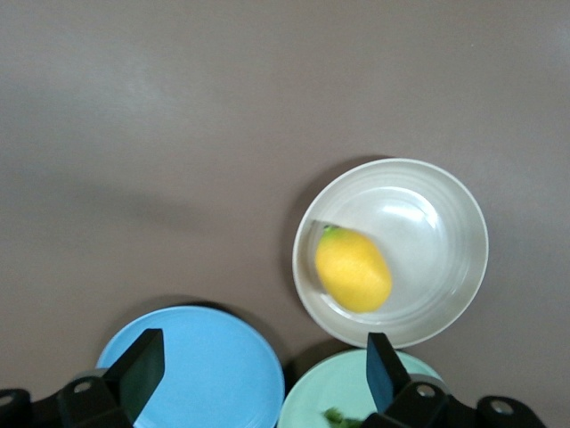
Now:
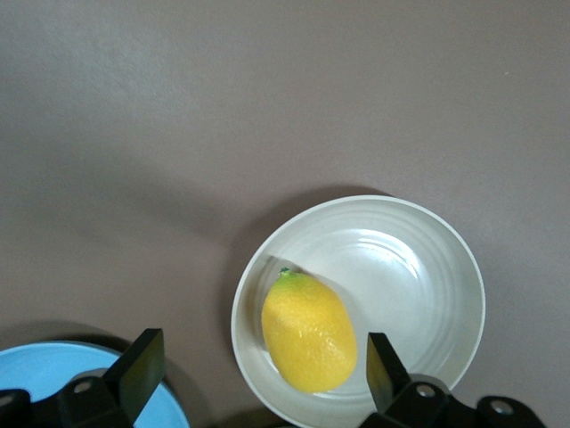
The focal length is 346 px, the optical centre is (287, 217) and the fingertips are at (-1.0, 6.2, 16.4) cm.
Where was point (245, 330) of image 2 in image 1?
[305, 279]
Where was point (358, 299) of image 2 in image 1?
[386, 242]
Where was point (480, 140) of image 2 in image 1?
[461, 101]
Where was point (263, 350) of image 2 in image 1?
[321, 293]
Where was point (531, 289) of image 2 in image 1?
[525, 212]
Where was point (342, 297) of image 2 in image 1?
[374, 242]
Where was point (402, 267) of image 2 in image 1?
[417, 212]
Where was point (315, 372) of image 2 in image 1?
[362, 294]
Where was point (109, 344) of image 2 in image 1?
[208, 305]
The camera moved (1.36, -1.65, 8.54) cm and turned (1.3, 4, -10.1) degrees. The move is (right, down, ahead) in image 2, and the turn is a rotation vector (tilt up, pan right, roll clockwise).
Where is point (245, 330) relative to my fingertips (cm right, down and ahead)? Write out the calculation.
In image 1: (305, 279)
Lens distortion: small
With the camera's turn undone = (305, 279) rotated by (-1.3, -4, 10.1) degrees = (269, 287)
Shift in y = 287 − 330 = -43 px
Pixels from centre = 287 − 217 = 70 px
Depth = (focal length × move down − pixels from centre × move ahead) / shift = (346 × (-1.65) − 70 × 8.54) / (-43) = (-570.9 − 597.8) / (-43) = -1168.7 / (-43) = 27.2 cm
Right of the camera = (x − centre x) × depth / focal length = (245 − 287) × 27.2 / 346 = -3.3 cm
Down from the camera = (y − centre y) × depth / focal length = (330 − 217) × 27.2 / 346 = 8.9 cm
Offset = (right, down, depth) − fingertips = (-3.3, 8.9, 27.2) − (-1.0, 6.2, 16.4) = (-2.3, 2.7, 10.8) cm
Between the fingers? no
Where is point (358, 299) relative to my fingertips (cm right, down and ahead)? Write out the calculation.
In image 1: (386, 242)
Lens distortion: small
With the camera's turn undone = (386, 242) rotated by (-1.3, -4, 10.1) degrees = (354, 264)
Shift in y = 264 − 299 = -35 px
Pixels from centre = 264 − 217 = 47 px
Depth = (focal length × move down − pixels from centre × move ahead) / shift = (346 × (-1.65) − 47 × 8.54) / (-35) = (-570.9 − 401.38) / (-35) = -972.28 / (-35) = 27.8 cm
Right of the camera = (x − centre x) × depth / focal length = (358 − 287) × 27.8 / 346 = 5.7 cm
Down from the camera = (y − centre y) × depth / focal length = (299 − 217) × 27.8 / 346 = 6.6 cm
Offset = (right, down, depth) − fingertips = (5.7, 6.6, 27.8) − (-1.0, 6.2, 16.4) = (6.7, 0.4, 11.4) cm
Between the fingers? no
